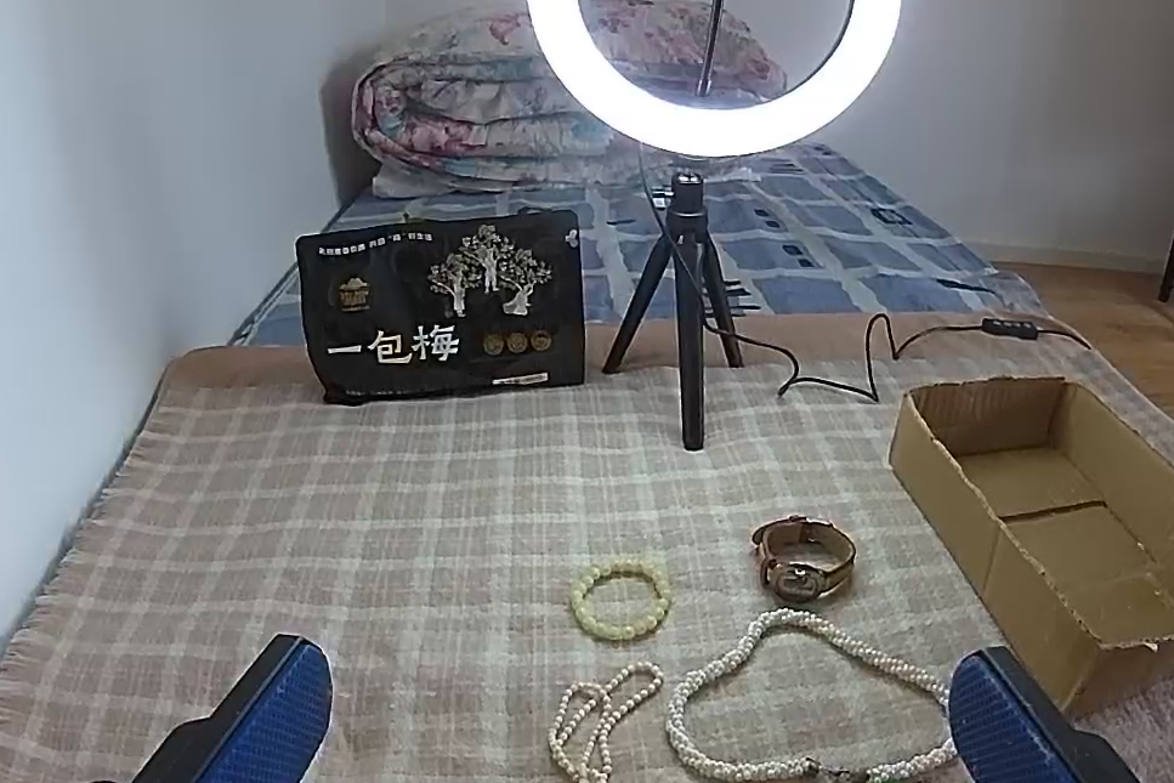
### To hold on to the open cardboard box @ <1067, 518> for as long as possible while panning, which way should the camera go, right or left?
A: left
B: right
B

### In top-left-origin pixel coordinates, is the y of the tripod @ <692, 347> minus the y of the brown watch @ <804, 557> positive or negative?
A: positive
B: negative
B

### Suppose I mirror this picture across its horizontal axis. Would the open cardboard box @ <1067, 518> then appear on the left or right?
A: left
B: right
B

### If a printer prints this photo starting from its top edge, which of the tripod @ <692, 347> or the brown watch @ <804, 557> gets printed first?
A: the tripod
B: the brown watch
A

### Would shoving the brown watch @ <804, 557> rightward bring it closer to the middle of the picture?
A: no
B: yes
A

